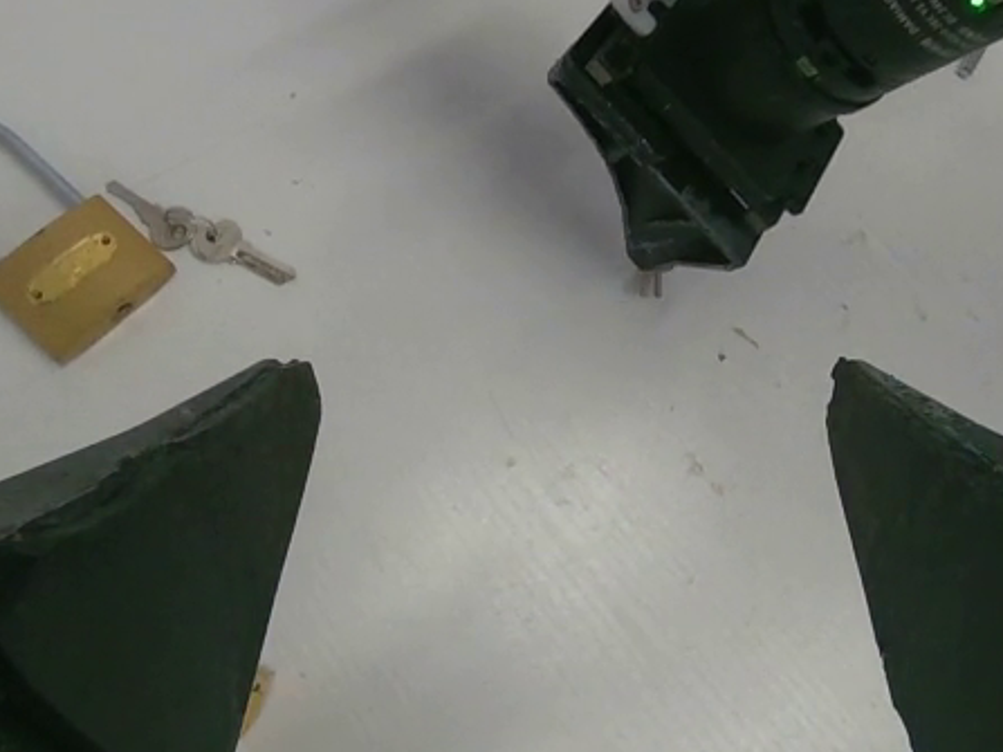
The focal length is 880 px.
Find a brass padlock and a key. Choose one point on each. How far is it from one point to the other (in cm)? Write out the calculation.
Brass padlock: at (68, 286), depth: about 34.3 cm
Key: at (218, 243), depth: about 37.4 cm
Difference across the image: about 5.0 cm
Depth difference = 37.4 - 34.3 = 3.1 cm
Straight-line distance = sqrt(difference across the image^2 + depth difference^2) = sqrt(5.0^2 + 3.1^2) = 5.9 cm
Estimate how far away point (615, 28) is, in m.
0.30
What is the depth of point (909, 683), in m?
0.11
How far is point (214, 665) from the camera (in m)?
0.11
